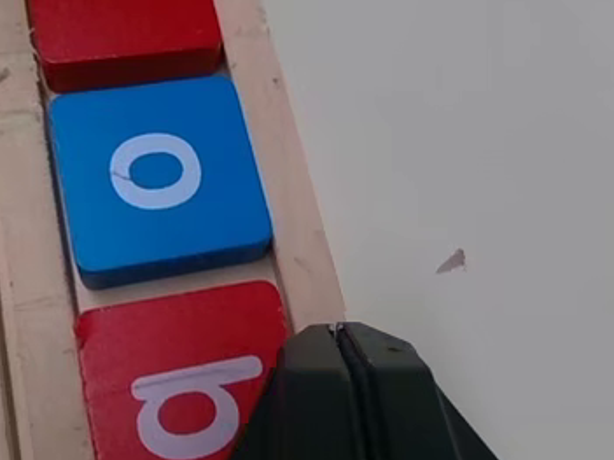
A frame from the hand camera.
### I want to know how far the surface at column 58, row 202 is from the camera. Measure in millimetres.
106

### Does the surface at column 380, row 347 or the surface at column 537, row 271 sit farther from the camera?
surface at column 537, row 271

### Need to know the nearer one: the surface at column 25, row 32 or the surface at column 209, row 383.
surface at column 209, row 383

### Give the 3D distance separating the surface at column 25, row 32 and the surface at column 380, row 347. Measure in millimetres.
79

